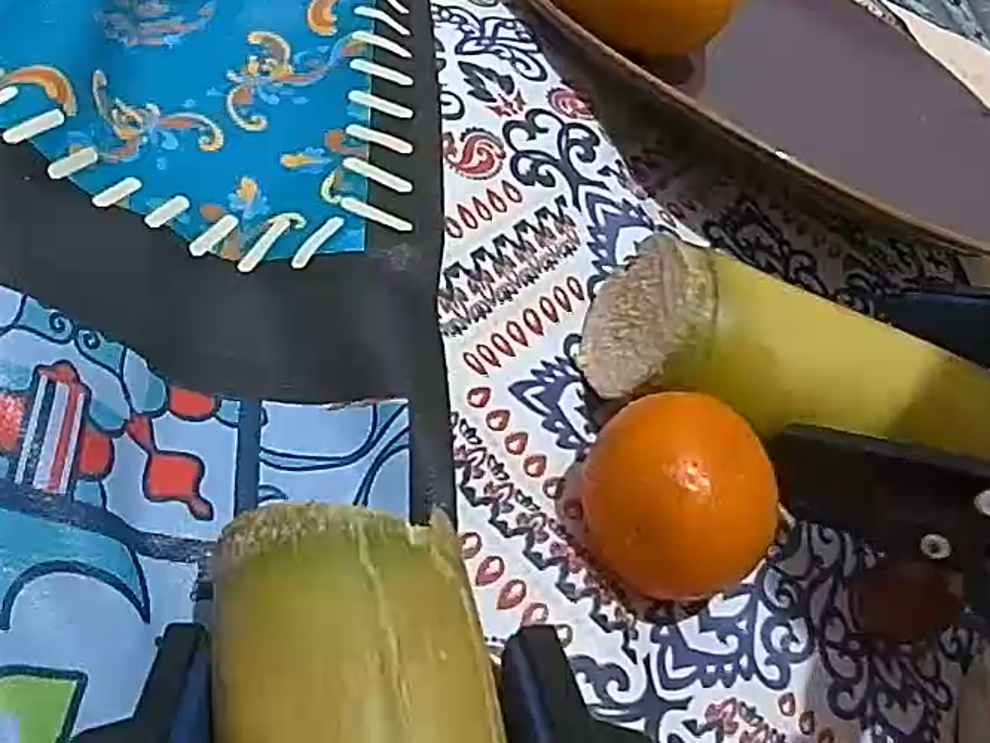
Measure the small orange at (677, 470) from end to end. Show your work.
Actual span ≈ 3.2 cm
Endpoints: (677, 393), (677, 599)
Span in the image = 599 - 393 = 206 px
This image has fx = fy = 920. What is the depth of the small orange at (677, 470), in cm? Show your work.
Distance = focal length × actual span / span in the image = 920 × 3.2 / 206 = 14.3 cm
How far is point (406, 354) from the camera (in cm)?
15.5
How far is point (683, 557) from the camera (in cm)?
13.1
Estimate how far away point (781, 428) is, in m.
0.150
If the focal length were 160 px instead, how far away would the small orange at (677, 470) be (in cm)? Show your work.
Distance = focal length × actual span / span in the image = 160 × 3.2 / 206 = 2.5 cm
